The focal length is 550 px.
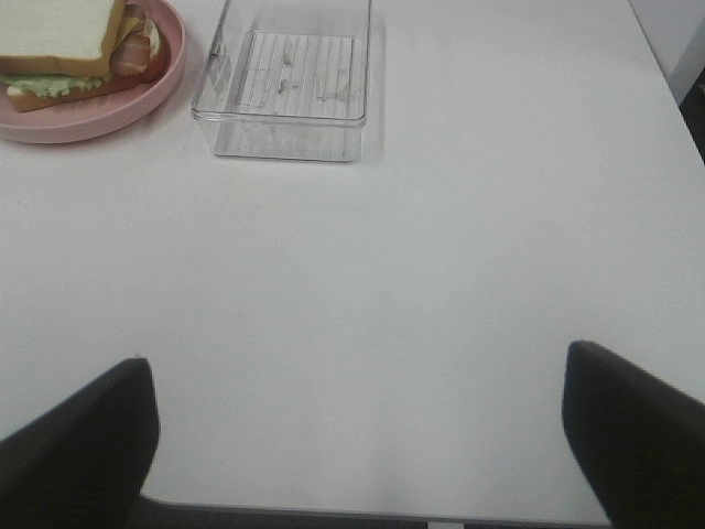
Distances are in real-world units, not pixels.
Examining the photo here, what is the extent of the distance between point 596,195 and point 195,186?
0.313 meters

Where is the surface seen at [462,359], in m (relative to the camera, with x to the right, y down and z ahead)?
(0.070, 0.073, 0.351)

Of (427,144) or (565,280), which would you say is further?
(427,144)

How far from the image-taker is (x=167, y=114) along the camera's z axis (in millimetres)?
477

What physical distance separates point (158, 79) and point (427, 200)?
26.9 centimetres

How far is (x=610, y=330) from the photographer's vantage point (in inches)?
14.40

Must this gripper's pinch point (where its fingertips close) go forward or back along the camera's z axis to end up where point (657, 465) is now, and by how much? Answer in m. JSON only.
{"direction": "back", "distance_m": 0.031}

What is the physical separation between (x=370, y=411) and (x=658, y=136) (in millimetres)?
345

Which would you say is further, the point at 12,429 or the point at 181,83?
the point at 181,83

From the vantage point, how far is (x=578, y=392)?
0.113m

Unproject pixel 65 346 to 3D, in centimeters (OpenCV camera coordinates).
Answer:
(-18.1, 6.4, 35.1)

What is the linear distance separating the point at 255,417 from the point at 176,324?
8.3 cm

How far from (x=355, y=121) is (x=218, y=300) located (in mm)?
161

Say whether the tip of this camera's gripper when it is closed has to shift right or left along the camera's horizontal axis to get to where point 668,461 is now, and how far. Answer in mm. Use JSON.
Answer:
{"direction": "right", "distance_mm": 49}

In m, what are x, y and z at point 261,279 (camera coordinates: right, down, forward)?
(-0.063, 0.024, 0.383)

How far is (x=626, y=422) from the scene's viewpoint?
0.319 feet

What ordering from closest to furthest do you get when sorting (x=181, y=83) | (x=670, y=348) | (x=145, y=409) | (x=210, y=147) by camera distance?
(x=145, y=409) < (x=670, y=348) < (x=210, y=147) < (x=181, y=83)

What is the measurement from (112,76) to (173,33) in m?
0.075

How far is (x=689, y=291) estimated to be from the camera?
15.15 inches

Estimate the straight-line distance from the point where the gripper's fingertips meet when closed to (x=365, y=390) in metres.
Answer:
0.225

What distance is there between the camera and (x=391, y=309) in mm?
371

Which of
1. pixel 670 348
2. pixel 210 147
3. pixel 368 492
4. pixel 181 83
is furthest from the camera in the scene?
pixel 181 83

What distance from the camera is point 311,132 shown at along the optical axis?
421 millimetres

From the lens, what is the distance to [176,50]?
19.91 inches

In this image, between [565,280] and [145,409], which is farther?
[565,280]

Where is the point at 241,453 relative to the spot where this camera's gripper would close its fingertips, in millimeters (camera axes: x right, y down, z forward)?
(-63, 87, 195)

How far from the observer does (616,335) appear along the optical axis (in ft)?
1.194
